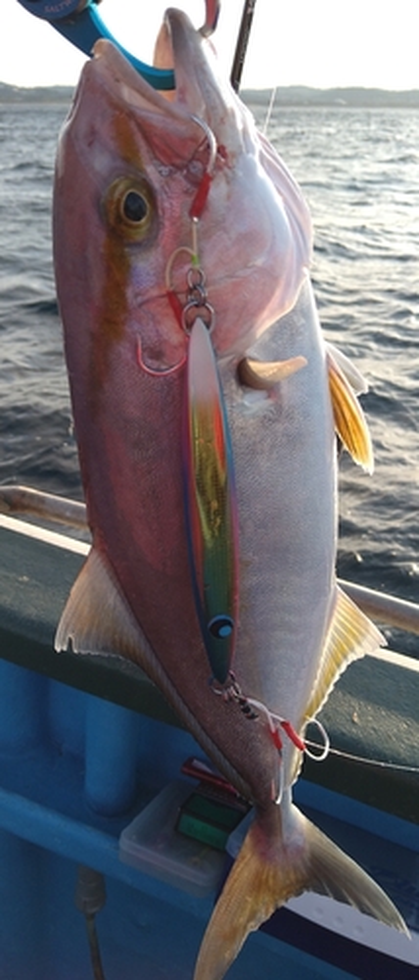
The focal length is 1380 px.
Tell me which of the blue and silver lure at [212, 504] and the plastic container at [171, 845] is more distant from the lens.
the plastic container

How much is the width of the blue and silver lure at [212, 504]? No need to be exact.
21 millimetres

